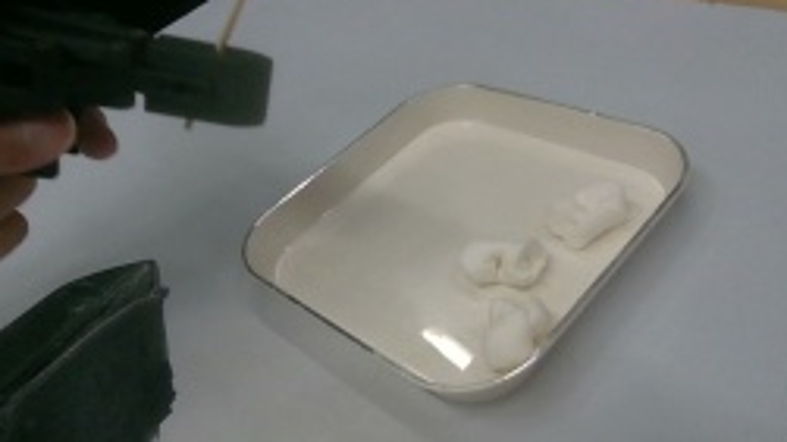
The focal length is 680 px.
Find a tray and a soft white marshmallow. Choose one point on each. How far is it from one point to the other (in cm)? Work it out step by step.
Tray: pixel (431, 211), depth ≈ 31.0 cm
Soft white marshmallow: pixel (594, 214), depth ≈ 26.6 cm
Difference in the image plane ≈ 6.2 cm
Depth difference = 31.0 - 26.6 = 4.4 cm
Straight-line distance = √(difference in the image plane² + depth difference²) = √(6.2² + 4.4²) = 7.6 cm
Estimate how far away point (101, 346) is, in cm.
7.3
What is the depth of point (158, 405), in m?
0.085
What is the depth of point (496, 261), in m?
0.270
